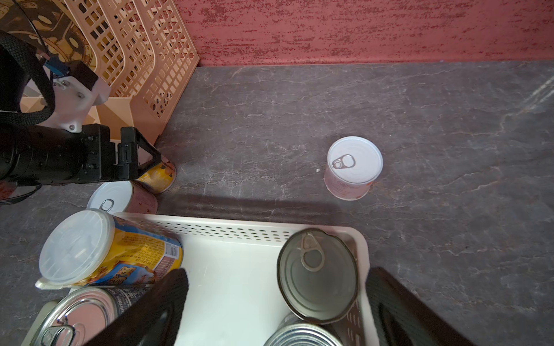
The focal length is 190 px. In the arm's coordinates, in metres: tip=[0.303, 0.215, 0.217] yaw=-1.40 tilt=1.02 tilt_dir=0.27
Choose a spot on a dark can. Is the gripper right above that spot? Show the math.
Dark can: pixel (317, 276)
Where the gripper would land: (292, 288)
Offset right in the picture ≈ 0.023 m
Offset up in the picture ≈ 0.009 m
Picture right, in the arm's axes = (cos(yaw), sin(yaw)) = (cos(-1.40), sin(-1.40)) = (0.170, -0.985)
Picture up, in the arm's axes = (-sin(yaw), cos(yaw)) = (0.985, 0.170)
Move = offset right · picture right + offset up · picture up = 0.023 · (0.170, -0.985) + 0.009 · (0.985, 0.170) = (0.013, -0.021) m
Target = tip + move = (0.303, 0.215) + (0.013, -0.021) = (0.316, 0.194) m
Length of the move = √(0.013² + (-0.021)²) = 0.025 m
Lined up (within 0.02 m)? 0.025 ≥ 0.02, so no
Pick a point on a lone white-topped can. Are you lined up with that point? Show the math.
Lone white-topped can: pixel (353, 164)
Where the gripper would land: (292, 288)
Offset right in the picture ≈ 0.089 m
Offset up in the picture ≈ 0.146 m
Picture right, in the arm's axes = (cos(yaw), sin(yaw)) = (cos(-1.40), sin(-1.40)) = (0.170, -0.985)
Picture up, in the arm's axes = (-sin(yaw), cos(yaw)) = (0.985, 0.170)
Move = offset right · picture right + offset up · picture up = 0.089 · (0.170, -0.985) + 0.146 · (0.985, 0.170) = (0.159, -0.063) m
Target = tip + move = (0.303, 0.215) + (0.159, -0.063) = (0.462, 0.152) m
Length of the move = √(0.159² + (-0.063)²) = 0.171 m
Lined up (within 0.02 m)? 0.171 ≥ 0.02, so no
